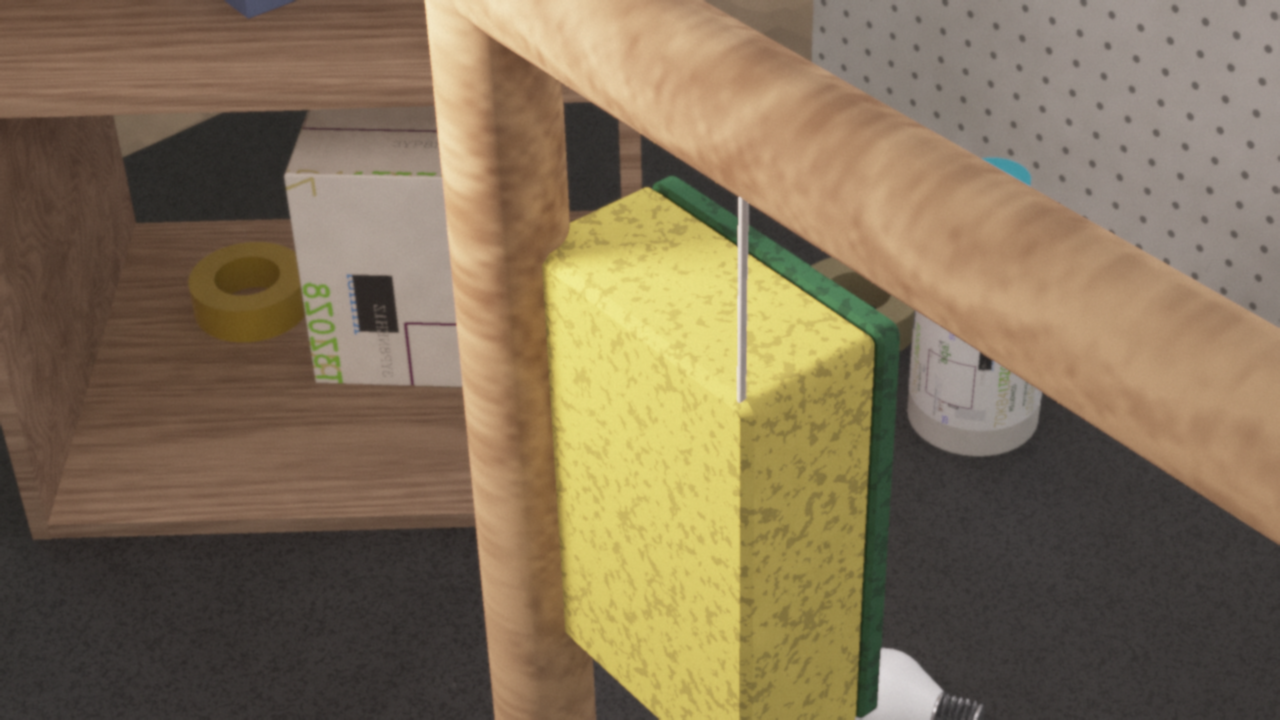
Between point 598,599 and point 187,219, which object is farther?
point 187,219

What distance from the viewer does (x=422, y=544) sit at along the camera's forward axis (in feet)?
3.058

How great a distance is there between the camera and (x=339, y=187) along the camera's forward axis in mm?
935

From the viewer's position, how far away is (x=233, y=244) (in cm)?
109.7

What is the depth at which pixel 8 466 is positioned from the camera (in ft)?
3.210

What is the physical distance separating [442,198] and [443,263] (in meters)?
0.035

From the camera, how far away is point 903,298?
33.0 cm

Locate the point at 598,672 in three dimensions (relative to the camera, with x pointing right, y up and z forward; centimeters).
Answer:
(-1.7, -12.7, 87.1)

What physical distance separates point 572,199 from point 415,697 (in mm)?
355

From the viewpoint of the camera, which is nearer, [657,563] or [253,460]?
[657,563]

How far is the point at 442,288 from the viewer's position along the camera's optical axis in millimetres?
966

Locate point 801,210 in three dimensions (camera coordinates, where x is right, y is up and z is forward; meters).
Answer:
(0.026, 0.024, 0.340)

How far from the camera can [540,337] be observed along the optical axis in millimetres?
451

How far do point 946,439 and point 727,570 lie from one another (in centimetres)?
55.1

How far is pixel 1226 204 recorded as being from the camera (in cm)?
134.7

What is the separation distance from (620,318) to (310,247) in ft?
1.815

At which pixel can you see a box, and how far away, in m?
(374, 247), 0.955 m
